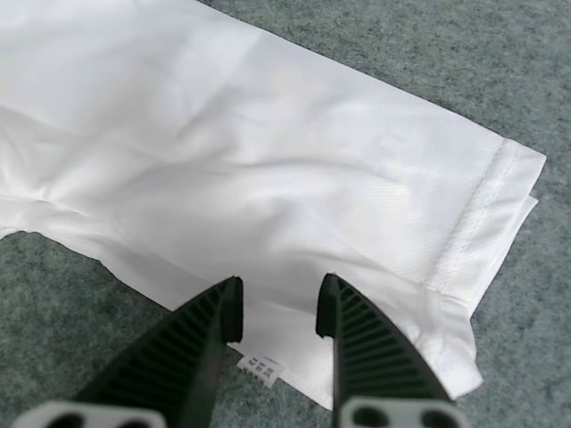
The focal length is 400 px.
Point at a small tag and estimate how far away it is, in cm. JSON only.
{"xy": [260, 365], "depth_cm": 15.7}
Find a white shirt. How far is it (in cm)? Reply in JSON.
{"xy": [268, 161], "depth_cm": 19.1}
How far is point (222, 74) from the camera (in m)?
0.208
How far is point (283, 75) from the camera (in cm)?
21.1
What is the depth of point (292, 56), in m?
0.215
